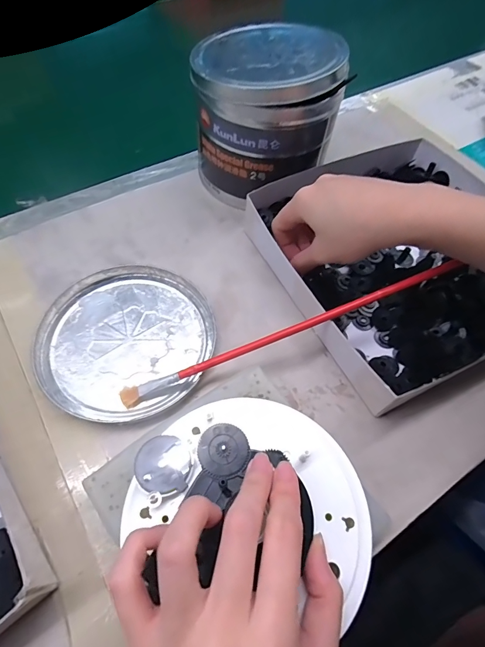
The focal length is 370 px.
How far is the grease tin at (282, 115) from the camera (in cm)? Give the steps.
Edge pixels: (243, 27), (243, 209)
Real size ≈ 16.6 cm
Apparent size = 209 - 27 = 182 px
Distance from the camera = focal length * real size / apparent size = 370 * 16.6 / 182 = 33.7 cm
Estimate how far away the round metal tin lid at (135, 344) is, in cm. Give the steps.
Edge pixels: (34, 342), (216, 342)
Real size ≈ 13.9 cm
Apparent size = 216 - 34 = 182 px
Distance from the camera = focal length * real size / apparent size = 370 * 13.9 / 182 = 28.3 cm
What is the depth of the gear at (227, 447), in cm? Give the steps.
Edge pixels: (223, 423), (223, 478)
Real size ≈ 2.9 cm
Apparent size = 478 - 423 = 55 px
Distance from the camera = focal length * real size / apparent size = 370 * 2.9 / 55 = 19.5 cm
